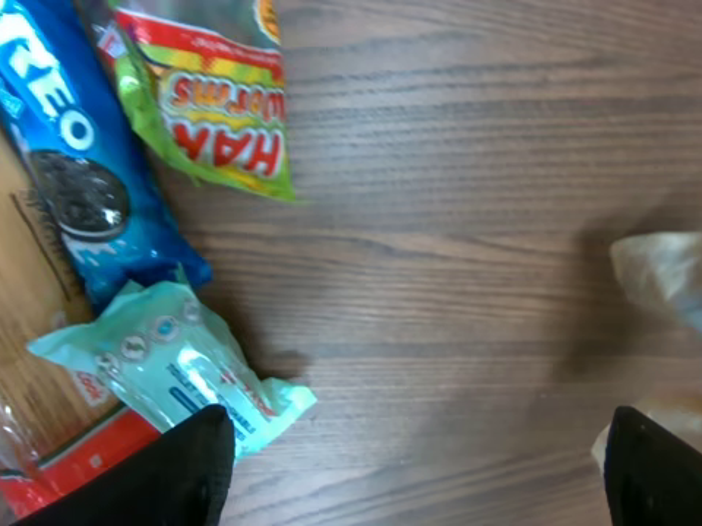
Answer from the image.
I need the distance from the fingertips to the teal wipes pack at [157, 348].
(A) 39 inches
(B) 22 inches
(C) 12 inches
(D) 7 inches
(D) 7 inches

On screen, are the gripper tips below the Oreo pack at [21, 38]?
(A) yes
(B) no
(A) yes

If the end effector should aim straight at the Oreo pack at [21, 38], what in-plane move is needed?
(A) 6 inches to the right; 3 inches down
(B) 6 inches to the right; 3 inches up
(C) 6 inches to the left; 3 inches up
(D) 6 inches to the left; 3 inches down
(C) 6 inches to the left; 3 inches up

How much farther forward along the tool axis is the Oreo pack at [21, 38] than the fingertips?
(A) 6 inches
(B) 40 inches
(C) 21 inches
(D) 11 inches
(A) 6 inches

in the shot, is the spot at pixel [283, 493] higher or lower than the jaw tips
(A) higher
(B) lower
(B) lower

